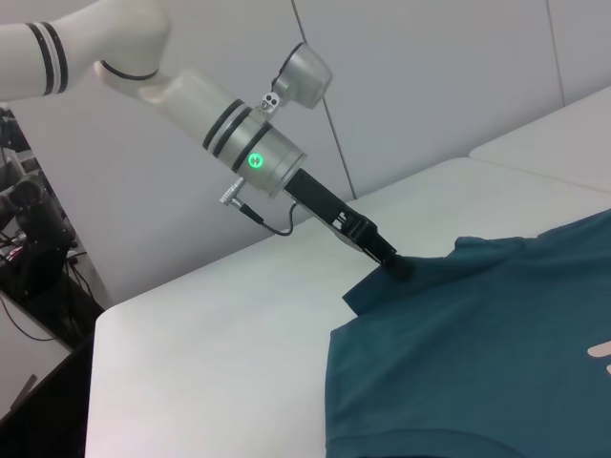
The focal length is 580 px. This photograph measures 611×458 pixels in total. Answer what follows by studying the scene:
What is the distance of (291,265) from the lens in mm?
775

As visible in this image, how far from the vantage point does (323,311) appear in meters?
0.626

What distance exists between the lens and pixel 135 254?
34.45 inches

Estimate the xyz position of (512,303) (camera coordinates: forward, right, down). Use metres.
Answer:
(0.498, 0.172, 0.062)

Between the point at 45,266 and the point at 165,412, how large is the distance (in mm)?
1306

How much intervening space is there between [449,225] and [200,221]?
1.258ft

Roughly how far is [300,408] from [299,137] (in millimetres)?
515

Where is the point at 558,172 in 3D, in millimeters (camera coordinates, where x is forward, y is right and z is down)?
(750, 318, -77)

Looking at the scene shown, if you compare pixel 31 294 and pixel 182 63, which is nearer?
pixel 182 63

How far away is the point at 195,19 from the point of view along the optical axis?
802mm

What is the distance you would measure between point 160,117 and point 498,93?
1.856 feet

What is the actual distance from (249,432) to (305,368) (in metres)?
0.083

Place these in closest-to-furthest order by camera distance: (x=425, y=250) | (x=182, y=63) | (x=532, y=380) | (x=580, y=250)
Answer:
1. (x=532, y=380)
2. (x=580, y=250)
3. (x=425, y=250)
4. (x=182, y=63)

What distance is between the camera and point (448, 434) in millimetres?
392

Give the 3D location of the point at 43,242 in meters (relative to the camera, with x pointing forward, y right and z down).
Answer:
(1.644, -0.753, 0.030)

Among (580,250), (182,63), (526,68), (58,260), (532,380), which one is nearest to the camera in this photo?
(532,380)

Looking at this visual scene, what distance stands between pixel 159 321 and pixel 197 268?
175 mm

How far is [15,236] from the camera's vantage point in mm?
1673

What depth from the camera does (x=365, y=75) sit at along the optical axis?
2.984 feet

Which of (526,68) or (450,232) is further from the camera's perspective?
(526,68)

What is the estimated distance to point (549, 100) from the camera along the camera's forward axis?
1033 millimetres

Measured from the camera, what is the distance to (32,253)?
1654 millimetres

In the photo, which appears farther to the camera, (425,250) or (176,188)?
(176,188)
